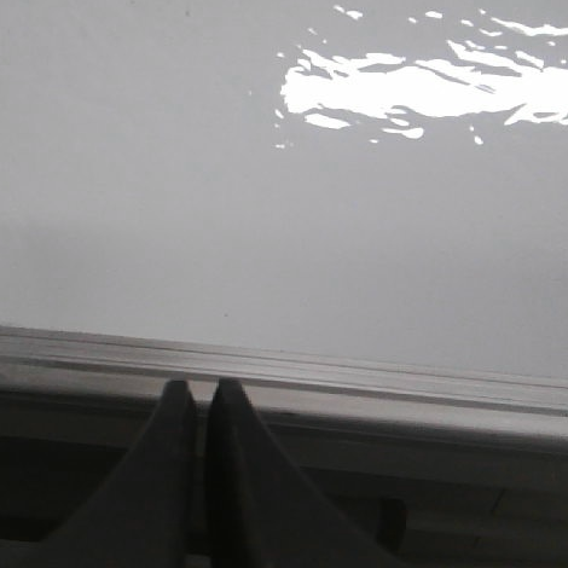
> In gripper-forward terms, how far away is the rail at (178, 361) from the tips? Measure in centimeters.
6.3 cm
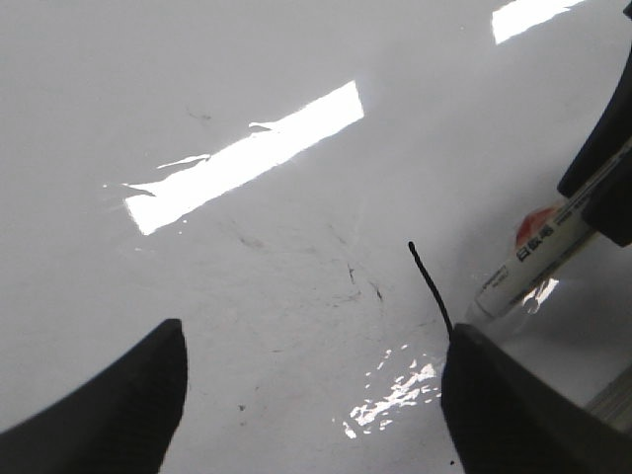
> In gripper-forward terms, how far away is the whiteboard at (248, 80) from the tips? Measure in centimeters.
17.3 cm
